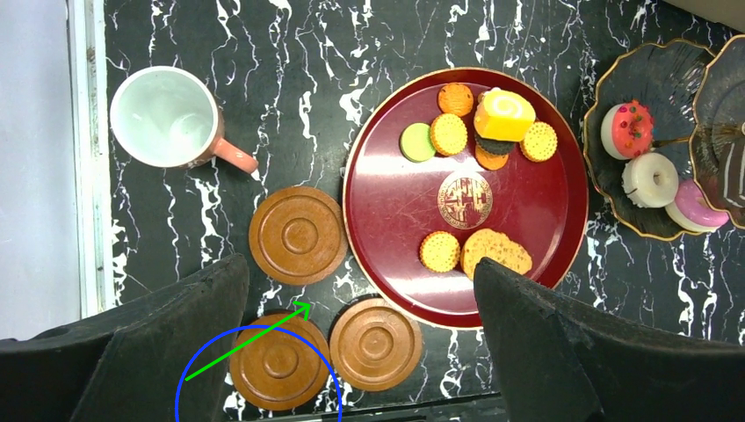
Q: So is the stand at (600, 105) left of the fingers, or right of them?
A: right
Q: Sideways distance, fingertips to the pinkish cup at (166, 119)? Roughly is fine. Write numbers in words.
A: left by nineteen centimetres
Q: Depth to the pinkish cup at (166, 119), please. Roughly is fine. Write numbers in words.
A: thirty-seven centimetres
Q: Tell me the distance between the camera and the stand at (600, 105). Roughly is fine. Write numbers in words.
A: forty-six centimetres
